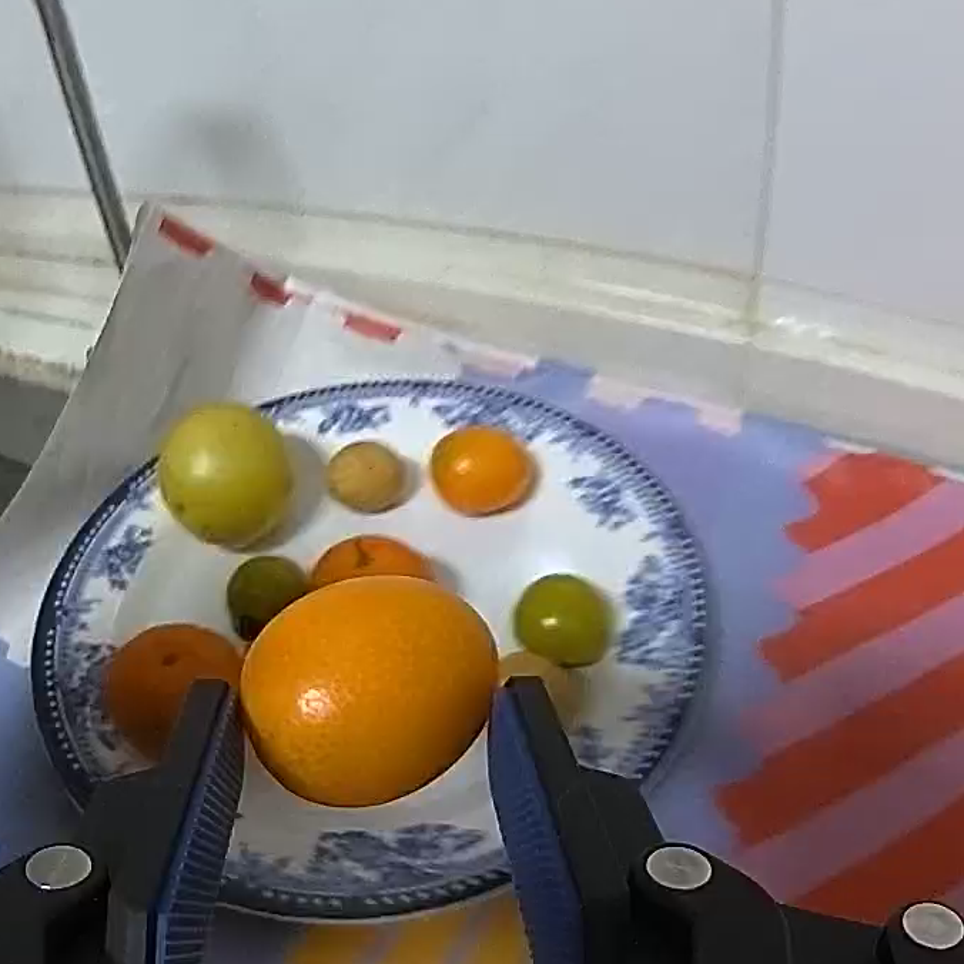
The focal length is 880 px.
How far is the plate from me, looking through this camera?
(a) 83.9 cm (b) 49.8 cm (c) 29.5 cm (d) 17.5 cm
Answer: c
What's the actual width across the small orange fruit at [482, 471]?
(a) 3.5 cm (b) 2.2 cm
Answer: a
